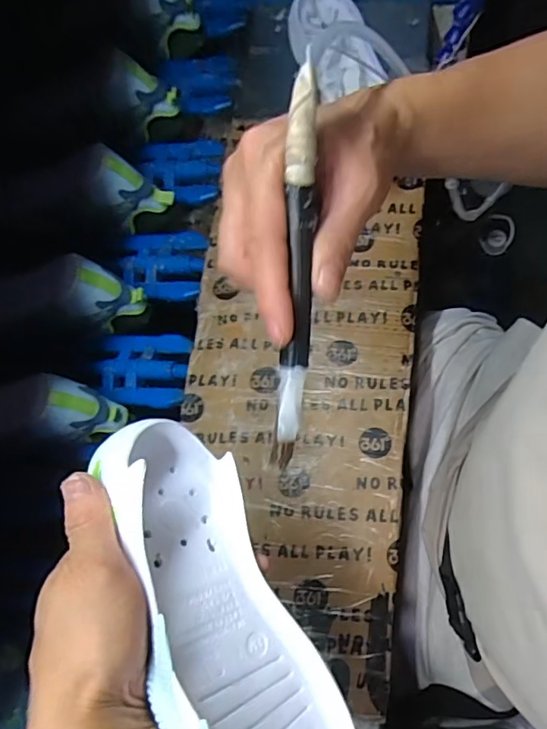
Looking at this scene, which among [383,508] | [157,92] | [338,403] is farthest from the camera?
[157,92]

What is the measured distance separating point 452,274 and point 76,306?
104.3cm

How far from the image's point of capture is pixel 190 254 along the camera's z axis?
72.2 cm

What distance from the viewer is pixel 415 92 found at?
0.306 meters

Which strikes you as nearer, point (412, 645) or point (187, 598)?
point (187, 598)

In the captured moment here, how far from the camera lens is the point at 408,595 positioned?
536 millimetres

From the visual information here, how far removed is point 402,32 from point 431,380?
1.453 ft

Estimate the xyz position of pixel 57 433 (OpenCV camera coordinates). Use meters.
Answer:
(-0.222, 0.082, 0.590)

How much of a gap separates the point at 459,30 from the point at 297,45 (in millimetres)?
214

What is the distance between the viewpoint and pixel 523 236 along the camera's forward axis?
3.397 feet

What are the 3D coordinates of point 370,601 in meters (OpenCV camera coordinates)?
(0.096, 0.234, 0.470)

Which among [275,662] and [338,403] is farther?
[338,403]

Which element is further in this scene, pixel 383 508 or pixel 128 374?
pixel 128 374

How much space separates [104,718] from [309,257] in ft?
0.762

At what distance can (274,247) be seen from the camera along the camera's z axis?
0.825ft

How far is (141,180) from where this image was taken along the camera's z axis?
0.689 m

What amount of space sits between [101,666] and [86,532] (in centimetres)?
6.6

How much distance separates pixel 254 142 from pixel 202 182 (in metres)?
0.520

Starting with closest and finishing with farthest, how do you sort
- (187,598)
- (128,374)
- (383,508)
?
(187,598) → (383,508) → (128,374)

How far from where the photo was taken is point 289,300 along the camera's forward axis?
0.252 meters

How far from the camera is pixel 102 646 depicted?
0.766 feet

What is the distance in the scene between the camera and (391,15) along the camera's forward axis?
2.307 feet

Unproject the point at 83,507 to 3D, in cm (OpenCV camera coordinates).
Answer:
(-9.6, 7.9, 28.3)
